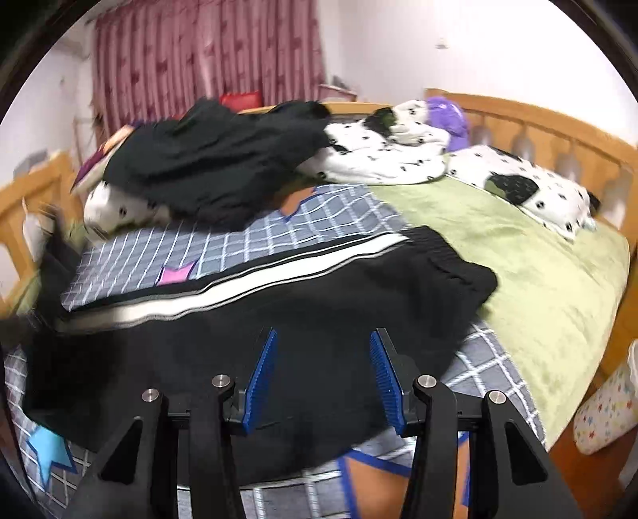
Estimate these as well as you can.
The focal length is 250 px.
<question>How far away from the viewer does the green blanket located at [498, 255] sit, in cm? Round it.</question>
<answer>36 cm</answer>
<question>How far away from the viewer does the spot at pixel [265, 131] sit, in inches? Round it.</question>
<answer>19 in</answer>
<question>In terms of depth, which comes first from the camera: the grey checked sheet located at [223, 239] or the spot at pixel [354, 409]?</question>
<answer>The spot at pixel [354, 409]</answer>
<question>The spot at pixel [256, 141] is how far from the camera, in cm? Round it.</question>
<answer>47 cm</answer>
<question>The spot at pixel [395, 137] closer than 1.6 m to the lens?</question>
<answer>Yes</answer>
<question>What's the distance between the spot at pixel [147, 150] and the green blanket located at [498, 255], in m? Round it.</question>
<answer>0.80 m</answer>
